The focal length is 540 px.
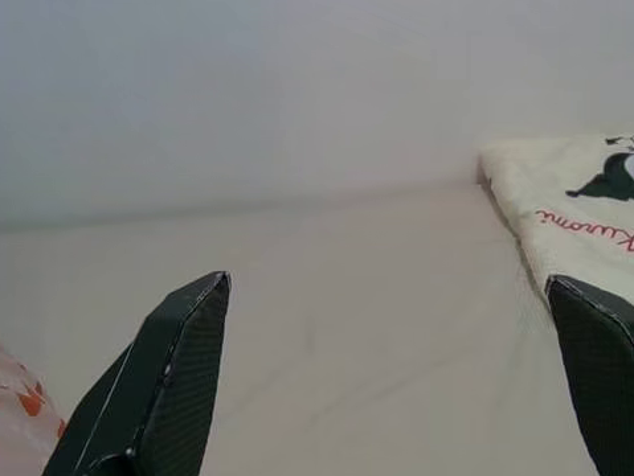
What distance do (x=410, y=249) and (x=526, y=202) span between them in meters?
0.20

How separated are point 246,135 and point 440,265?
0.39 m

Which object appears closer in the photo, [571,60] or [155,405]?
[155,405]

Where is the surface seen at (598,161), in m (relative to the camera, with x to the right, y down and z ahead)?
(0.477, -0.129, 0.880)

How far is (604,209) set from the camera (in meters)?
0.80

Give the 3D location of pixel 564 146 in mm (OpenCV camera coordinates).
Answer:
(434, -162, 916)

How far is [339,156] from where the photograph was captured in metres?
0.95

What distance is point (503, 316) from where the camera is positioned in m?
0.70

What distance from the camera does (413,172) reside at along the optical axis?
0.97 meters

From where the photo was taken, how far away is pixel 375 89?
882 millimetres

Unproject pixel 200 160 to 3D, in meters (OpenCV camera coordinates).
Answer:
(-0.203, -0.136, 0.940)

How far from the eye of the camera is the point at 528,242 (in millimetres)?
769

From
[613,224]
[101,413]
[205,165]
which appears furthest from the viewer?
[205,165]

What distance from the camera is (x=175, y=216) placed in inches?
38.98

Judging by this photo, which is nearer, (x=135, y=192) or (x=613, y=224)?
(x=613, y=224)

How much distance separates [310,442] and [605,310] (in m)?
0.53

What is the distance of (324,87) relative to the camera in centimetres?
87.9

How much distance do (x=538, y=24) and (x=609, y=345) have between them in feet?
2.91

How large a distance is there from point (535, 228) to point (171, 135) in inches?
23.82

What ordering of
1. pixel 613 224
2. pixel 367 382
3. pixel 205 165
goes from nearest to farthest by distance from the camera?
pixel 367 382 → pixel 613 224 → pixel 205 165

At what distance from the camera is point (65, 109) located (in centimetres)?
88.3

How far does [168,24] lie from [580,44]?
2.175ft

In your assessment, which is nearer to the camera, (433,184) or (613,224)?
(613,224)
